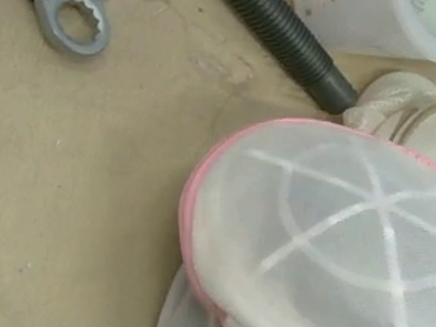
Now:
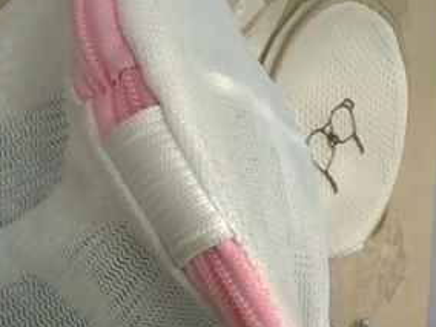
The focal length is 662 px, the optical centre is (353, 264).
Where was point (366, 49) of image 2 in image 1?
out of view
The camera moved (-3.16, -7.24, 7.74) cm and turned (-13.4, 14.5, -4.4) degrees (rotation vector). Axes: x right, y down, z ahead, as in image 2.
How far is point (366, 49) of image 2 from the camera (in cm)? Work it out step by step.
Same point in image 1: out of view, so can't triangulate
Estimated depth: about 39.0 cm
